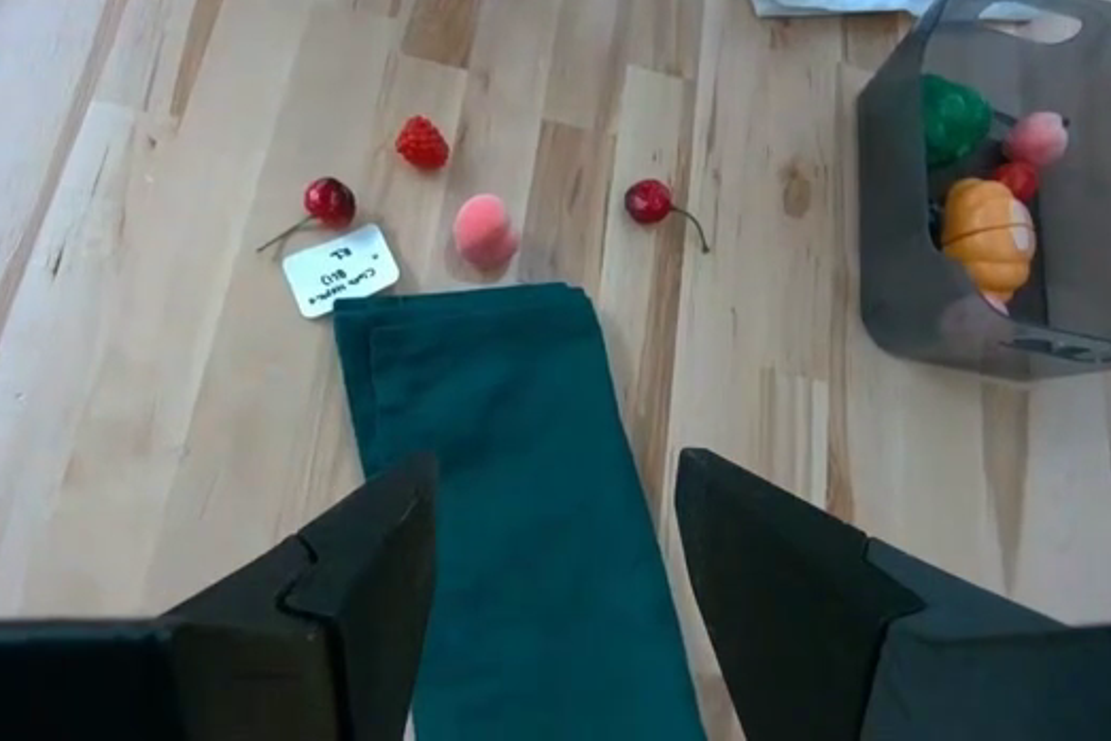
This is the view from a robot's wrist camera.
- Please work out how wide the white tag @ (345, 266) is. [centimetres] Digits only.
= 3
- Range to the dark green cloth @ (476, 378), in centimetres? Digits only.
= 32
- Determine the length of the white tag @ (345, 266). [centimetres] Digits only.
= 5
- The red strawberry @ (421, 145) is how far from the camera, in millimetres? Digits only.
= 344
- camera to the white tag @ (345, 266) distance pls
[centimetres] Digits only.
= 34
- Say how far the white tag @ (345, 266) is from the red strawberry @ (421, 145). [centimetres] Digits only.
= 7
